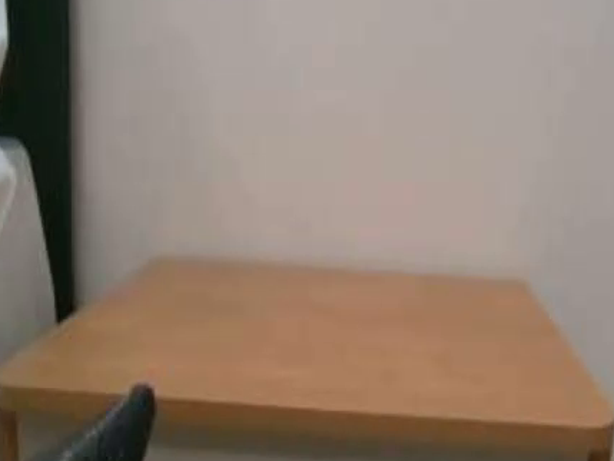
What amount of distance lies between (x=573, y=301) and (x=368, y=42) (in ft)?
1.005

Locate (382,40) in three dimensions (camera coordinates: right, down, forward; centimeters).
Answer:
(8.1, -14.6, 74.2)

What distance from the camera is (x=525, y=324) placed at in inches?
23.93

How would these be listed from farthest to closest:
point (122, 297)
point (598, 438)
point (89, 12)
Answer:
1. point (89, 12)
2. point (122, 297)
3. point (598, 438)

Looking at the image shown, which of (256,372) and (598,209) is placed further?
(598,209)

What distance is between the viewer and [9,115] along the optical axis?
741mm

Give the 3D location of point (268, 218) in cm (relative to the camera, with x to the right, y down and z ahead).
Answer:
(-4.0, -0.8, 78.2)

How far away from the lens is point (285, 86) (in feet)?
2.499

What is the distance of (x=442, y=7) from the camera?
0.731m

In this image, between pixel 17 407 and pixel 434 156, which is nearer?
pixel 17 407

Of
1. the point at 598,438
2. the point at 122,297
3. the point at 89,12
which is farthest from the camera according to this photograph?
the point at 89,12

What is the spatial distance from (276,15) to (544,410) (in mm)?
449

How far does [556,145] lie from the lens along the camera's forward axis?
0.730m

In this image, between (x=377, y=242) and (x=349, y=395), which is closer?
(x=349, y=395)

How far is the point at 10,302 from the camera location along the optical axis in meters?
0.633

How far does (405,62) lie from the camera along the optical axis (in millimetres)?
742

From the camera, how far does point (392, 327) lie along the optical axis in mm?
586

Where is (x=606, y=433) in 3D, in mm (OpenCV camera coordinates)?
(186, 94, 410)

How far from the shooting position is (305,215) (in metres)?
0.775

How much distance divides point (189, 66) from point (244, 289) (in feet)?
0.675

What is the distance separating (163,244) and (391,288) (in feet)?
0.873

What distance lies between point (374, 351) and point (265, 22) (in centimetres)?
33.8

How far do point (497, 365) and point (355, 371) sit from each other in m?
0.108
